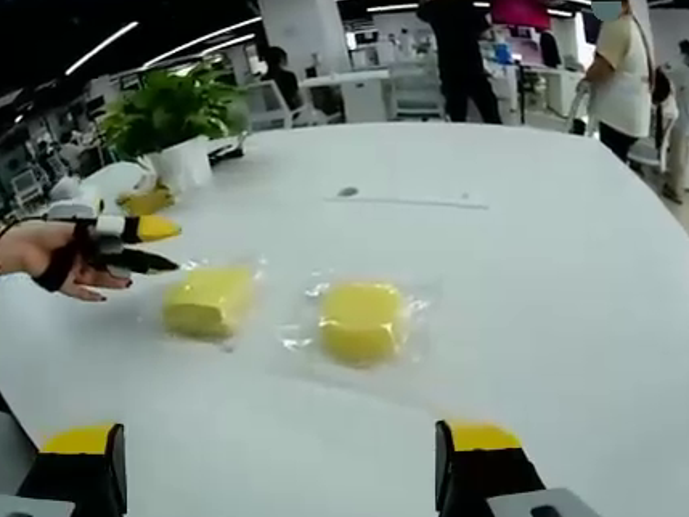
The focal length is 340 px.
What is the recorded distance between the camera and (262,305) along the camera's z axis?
384 millimetres

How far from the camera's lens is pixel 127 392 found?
0.28 m

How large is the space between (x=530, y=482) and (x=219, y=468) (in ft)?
0.77

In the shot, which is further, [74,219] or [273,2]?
[273,2]

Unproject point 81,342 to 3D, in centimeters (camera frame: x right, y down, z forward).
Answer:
(-35.7, 11.4, 35.1)

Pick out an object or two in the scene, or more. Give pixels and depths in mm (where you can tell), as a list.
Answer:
- squarish block (209,299): 338 mm
- potted plant (174,124): 671 mm
- rounder block (362,320): 296 mm
- white table (599,381)

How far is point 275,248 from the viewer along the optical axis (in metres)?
0.49

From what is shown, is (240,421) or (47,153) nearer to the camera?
(240,421)

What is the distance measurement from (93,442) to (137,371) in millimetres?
293

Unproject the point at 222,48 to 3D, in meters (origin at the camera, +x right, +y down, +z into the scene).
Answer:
(-1.842, -3.555, 4.613)

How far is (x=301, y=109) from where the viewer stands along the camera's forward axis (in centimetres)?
300.1

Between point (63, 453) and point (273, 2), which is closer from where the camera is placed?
point (63, 453)

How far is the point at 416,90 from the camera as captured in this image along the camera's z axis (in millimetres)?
2875

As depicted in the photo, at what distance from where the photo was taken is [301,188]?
0.67 m

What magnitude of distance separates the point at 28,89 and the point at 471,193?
21.170 feet

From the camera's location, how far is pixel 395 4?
471.1 cm

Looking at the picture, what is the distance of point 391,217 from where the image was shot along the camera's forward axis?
1.707ft

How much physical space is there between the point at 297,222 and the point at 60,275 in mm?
366
